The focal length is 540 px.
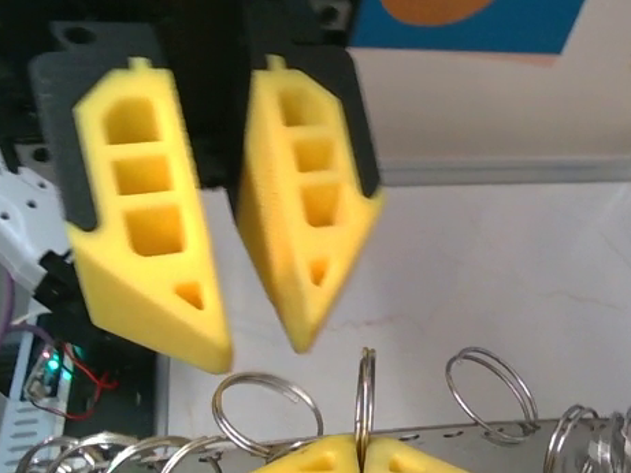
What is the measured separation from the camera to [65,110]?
108mm

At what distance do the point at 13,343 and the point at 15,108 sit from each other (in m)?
0.43

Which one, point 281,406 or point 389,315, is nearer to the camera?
point 281,406

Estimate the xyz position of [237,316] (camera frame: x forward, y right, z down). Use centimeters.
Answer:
(53.3, -7.6, 7.9)

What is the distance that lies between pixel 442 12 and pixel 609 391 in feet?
1.49

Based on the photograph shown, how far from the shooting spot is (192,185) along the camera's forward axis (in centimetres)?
11.0

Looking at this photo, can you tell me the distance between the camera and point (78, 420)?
1.456ft

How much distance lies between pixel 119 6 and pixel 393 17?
0.55 meters

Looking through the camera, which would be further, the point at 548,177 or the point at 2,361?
the point at 548,177

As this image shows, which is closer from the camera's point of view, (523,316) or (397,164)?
(523,316)

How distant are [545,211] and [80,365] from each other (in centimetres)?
55.7

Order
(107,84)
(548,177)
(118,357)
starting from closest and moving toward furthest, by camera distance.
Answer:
1. (107,84)
2. (118,357)
3. (548,177)

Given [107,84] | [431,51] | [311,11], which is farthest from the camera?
[431,51]

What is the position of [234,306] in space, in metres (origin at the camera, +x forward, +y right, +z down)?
(0.540, -0.079, 0.071)

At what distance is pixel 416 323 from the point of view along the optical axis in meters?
0.54

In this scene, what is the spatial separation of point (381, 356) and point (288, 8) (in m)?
0.42

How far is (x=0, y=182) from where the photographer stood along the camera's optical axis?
0.37 metres

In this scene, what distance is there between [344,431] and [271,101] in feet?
1.29

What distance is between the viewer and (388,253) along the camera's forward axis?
604 mm

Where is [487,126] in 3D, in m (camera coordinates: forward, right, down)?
(0.763, 0.248, -0.157)

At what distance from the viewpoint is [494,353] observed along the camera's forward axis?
0.52 meters

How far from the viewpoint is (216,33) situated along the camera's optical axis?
0.453 ft

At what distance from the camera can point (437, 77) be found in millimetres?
692
